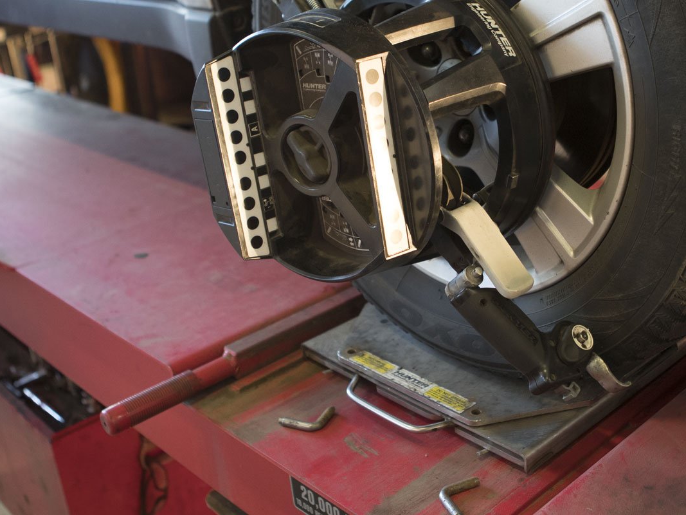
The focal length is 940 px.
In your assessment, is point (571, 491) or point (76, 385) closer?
point (571, 491)

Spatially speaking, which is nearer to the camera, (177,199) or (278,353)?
(278,353)

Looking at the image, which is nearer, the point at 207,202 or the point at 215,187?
the point at 215,187

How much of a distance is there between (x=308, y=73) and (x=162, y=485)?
1213 mm

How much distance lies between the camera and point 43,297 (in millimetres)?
1575

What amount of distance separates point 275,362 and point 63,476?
0.72m

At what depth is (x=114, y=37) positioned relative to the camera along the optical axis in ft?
6.85

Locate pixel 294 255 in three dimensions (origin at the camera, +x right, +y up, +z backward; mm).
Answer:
(-59, 3, -1166)

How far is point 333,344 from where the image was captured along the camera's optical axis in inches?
52.1

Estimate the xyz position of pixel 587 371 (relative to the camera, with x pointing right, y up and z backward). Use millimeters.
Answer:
(283, -132, -1068)

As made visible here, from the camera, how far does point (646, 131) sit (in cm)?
97

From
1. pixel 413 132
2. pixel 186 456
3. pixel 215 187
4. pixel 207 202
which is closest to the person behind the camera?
pixel 413 132

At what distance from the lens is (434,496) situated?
1014mm

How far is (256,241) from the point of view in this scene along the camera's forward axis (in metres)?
1.15

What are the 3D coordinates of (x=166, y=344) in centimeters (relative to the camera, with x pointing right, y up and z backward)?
(-25, -12, -137)

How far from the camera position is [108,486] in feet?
6.34

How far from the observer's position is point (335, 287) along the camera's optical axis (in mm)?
1511

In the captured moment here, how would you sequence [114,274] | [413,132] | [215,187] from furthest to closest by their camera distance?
[114,274], [215,187], [413,132]

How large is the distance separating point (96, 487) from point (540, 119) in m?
1.28

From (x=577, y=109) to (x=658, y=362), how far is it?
0.33 metres

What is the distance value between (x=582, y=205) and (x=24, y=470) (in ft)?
4.83

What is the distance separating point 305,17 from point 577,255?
0.41m

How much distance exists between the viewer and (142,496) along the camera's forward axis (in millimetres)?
2033
